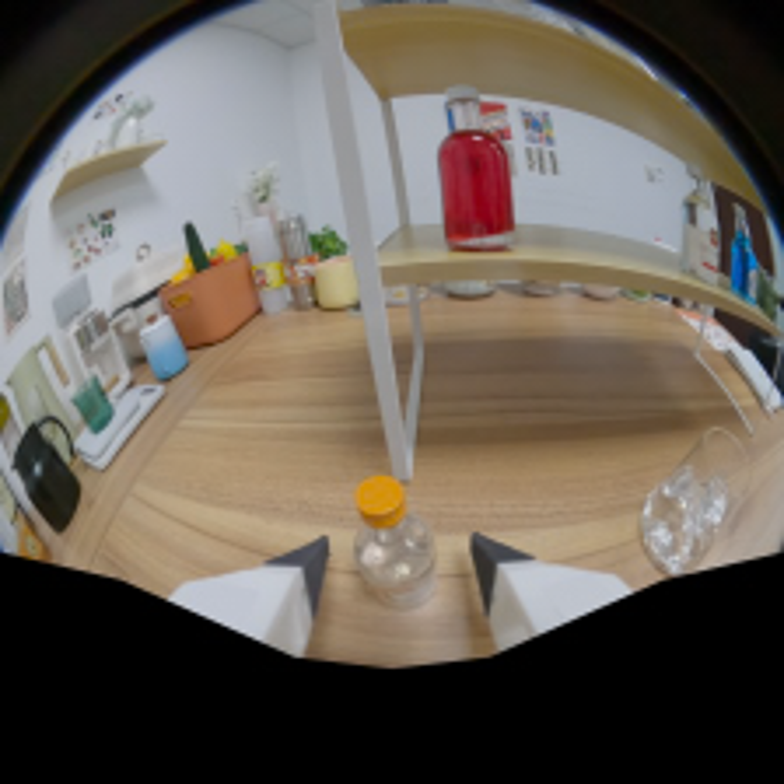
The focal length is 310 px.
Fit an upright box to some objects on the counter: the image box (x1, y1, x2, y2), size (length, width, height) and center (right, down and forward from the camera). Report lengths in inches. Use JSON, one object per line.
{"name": "clear bottle with orange cap", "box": [354, 476, 434, 609], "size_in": [1.4, 1.1, 3.9], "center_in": [0.1, 3.2, 5.0]}

